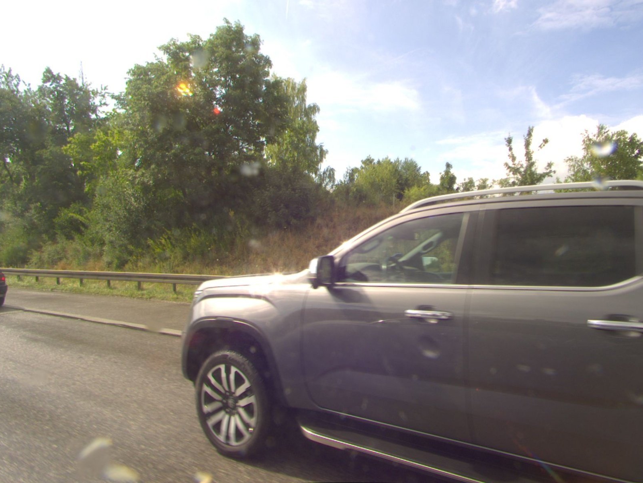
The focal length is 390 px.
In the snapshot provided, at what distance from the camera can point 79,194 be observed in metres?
31.0

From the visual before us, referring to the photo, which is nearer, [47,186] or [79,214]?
[79,214]

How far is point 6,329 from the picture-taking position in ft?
26.1

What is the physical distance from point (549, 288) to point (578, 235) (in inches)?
10.9

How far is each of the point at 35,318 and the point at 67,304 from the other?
278 centimetres

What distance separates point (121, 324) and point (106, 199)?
1639 cm

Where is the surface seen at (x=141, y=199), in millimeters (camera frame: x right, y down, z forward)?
(-9844, -2226, 22399)

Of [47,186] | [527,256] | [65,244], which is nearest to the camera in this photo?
[527,256]

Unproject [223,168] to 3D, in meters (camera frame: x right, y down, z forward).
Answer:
(-5.52, -3.99, 22.85)

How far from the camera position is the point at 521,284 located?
1.99m

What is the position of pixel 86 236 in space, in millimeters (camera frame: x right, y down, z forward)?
(-14884, -325, 26140)

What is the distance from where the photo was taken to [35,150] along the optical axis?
3377 centimetres

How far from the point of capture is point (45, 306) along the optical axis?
454 inches

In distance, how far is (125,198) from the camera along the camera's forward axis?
73.1 ft

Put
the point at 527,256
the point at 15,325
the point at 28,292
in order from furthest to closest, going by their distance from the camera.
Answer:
the point at 28,292 > the point at 15,325 > the point at 527,256

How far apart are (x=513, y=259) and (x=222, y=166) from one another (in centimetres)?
1848

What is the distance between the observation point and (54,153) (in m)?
28.5

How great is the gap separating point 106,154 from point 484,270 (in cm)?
3039

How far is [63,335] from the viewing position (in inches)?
296

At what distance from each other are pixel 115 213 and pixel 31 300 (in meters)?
9.37

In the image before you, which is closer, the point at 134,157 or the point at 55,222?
the point at 134,157

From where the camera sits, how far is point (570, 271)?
1.77 meters

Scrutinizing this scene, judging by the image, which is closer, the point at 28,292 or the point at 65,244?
the point at 28,292
